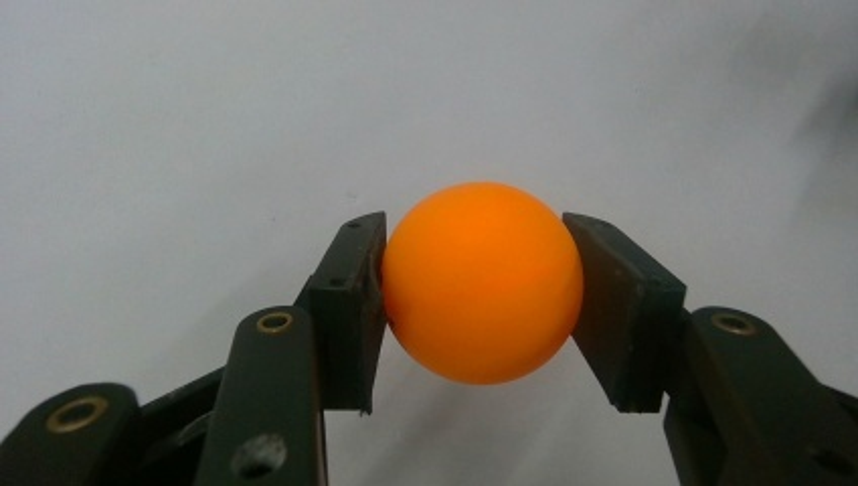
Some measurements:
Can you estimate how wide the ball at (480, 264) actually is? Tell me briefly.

The ball at (480, 264) is approximately 4.0 cm in width.

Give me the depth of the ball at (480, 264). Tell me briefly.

From where the picture was taken, the ball at (480, 264) is about 8.2 cm away.

